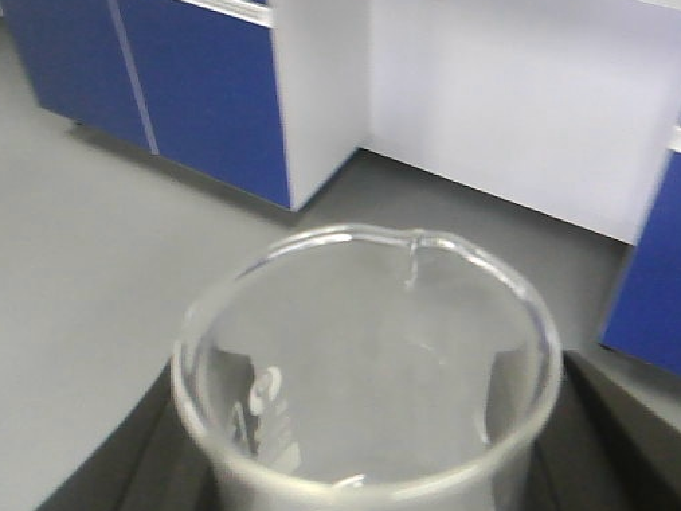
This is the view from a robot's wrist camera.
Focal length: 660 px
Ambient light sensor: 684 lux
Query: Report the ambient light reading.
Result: The ambient light sensor reads 684 lux.
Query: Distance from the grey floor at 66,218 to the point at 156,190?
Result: 21cm.
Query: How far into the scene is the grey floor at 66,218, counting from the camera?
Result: 160cm.
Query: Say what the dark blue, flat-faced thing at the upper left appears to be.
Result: It looks like the blue front of a cabinet or similar piece of furniture.
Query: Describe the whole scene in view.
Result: A clear, rounded transparent object fills the lower middle of the view, with dark gripper parts on either side of it. Behind it is a plain grey floor, with blue and white furniture-like panels standing along the top and right.
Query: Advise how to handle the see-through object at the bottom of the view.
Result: Grip gently and avoid squeezing hard.
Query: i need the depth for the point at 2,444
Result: 118cm.
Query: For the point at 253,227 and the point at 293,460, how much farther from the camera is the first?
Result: 139cm.
